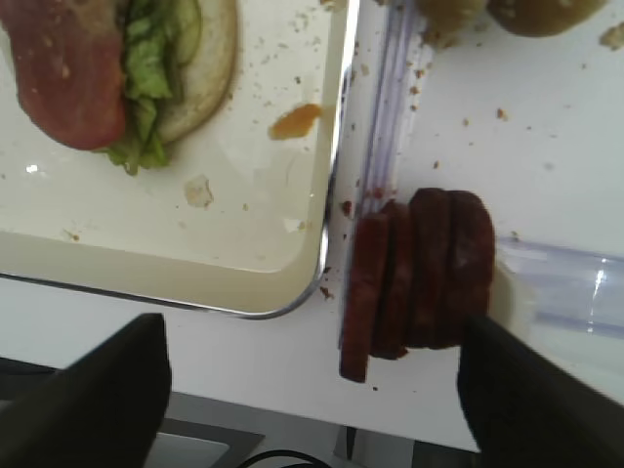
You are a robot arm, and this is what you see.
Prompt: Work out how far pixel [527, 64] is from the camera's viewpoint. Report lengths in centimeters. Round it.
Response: about 18 cm

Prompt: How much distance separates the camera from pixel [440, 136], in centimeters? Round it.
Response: about 19 cm

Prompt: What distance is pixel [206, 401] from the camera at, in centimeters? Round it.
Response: about 24 cm

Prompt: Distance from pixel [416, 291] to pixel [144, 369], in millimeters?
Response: about 81 mm

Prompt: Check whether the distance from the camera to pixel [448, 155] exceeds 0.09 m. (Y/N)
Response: Y

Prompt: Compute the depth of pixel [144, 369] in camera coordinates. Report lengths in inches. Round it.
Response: about 4 in

